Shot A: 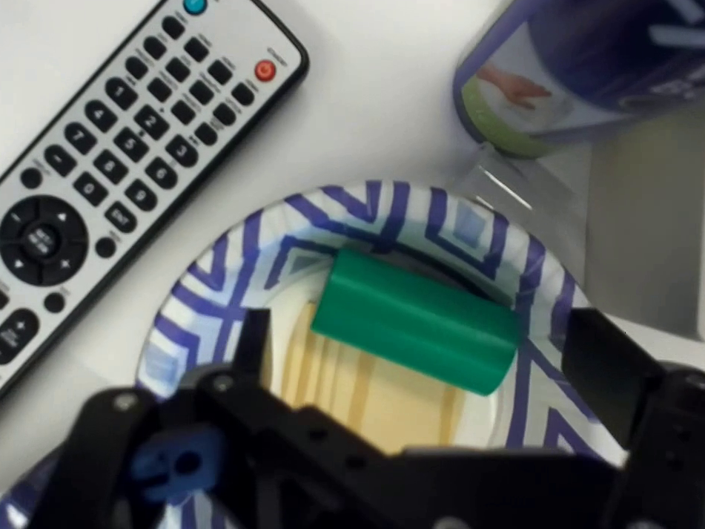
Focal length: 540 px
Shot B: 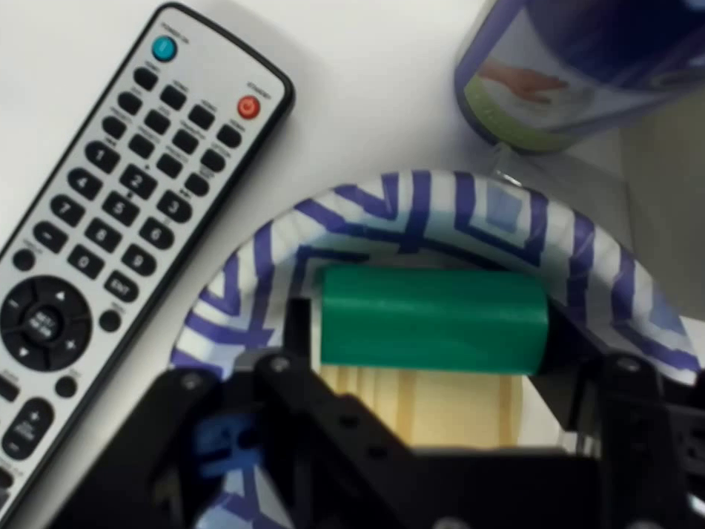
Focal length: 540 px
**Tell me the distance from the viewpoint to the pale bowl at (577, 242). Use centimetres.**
14.7 cm

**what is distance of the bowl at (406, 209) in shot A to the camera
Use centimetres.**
16.5 cm

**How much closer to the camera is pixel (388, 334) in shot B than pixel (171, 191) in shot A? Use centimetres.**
2.9 cm

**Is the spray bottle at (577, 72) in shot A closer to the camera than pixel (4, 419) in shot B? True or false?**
true

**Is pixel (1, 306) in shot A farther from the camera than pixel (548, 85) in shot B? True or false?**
true

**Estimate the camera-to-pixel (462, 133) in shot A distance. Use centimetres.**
20.1 cm

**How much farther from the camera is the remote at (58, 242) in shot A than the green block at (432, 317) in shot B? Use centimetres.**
2.5 cm

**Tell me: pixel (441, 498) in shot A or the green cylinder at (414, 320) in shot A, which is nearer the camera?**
pixel (441, 498) in shot A

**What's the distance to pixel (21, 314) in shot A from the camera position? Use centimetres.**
17.3 cm

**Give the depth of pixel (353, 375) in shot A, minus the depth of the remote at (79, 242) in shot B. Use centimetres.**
3.2 cm

